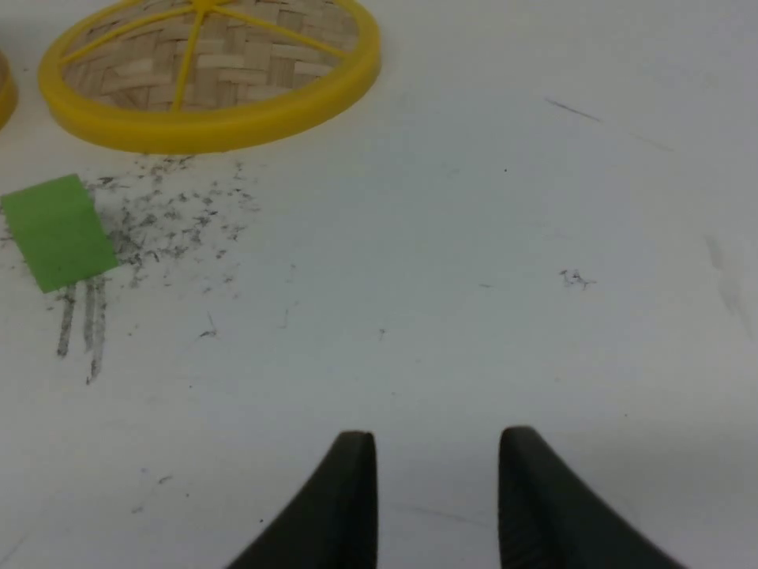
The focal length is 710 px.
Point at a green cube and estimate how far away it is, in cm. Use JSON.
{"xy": [58, 234], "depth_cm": 31.6}
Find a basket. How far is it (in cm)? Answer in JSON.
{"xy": [178, 76], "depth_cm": 42.6}
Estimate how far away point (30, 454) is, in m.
0.262
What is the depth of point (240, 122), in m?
0.407
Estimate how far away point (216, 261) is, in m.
0.340
